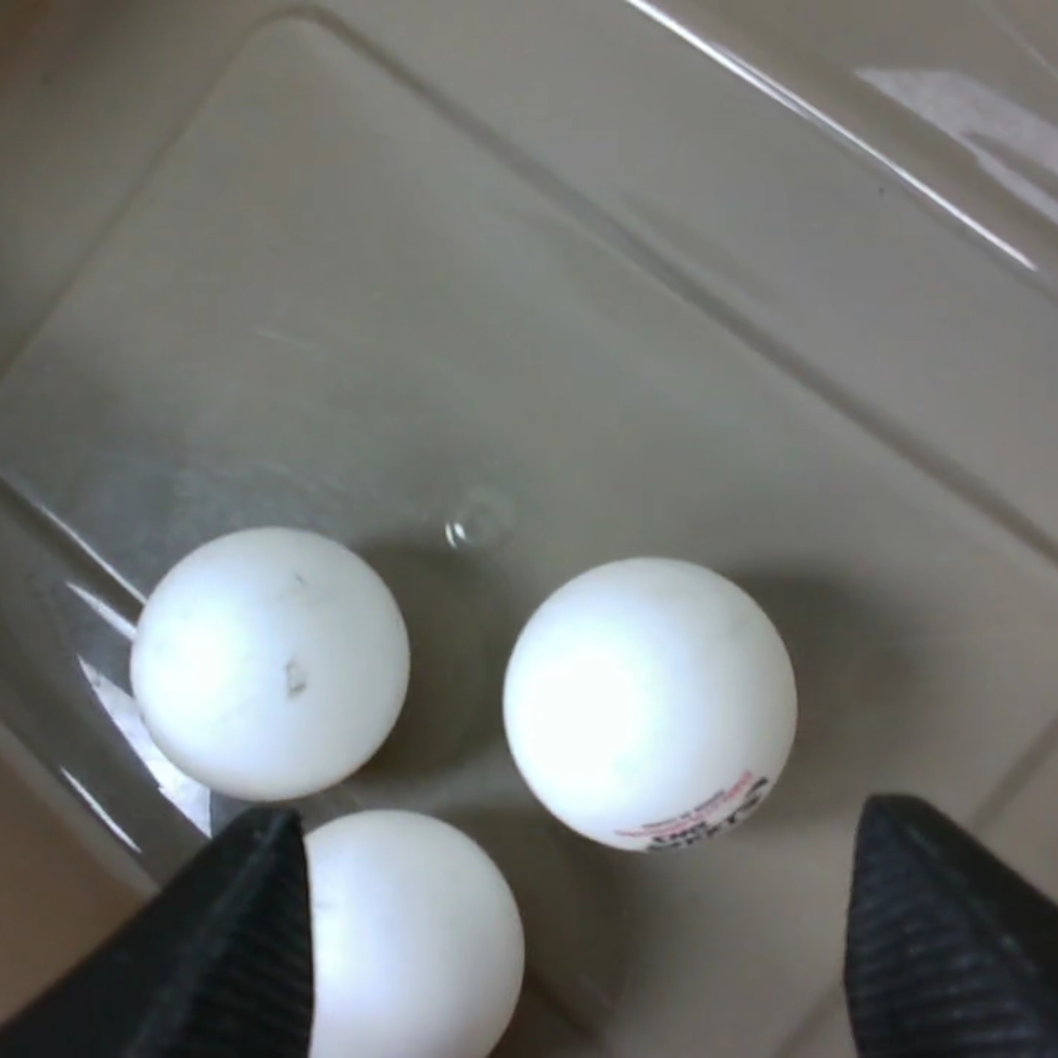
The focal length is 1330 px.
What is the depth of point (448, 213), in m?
0.222
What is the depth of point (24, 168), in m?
0.242
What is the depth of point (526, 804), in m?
0.208
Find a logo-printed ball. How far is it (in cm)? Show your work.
Position in the image: (647, 703)
Edges: (629, 558), (670, 848)
Size in the image = √((670 - 629)² + (848 - 558)²) = 293 px
Real size ≈ 3.8 cm
Distance = focal length × real size / size in the image = 1330 × 3.8 / 293 = 17.2 cm
